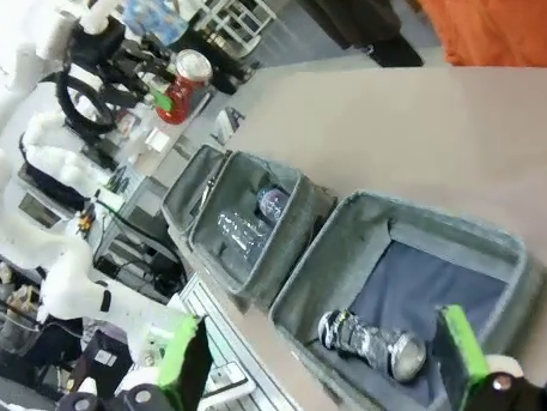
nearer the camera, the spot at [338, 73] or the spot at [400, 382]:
the spot at [400, 382]
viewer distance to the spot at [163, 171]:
97.1 inches
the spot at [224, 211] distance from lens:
35.7 inches
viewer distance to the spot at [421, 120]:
26.8 inches
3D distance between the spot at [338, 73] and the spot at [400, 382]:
30.4 inches
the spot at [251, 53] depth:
201.5 inches
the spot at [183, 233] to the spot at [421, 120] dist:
22.3 inches
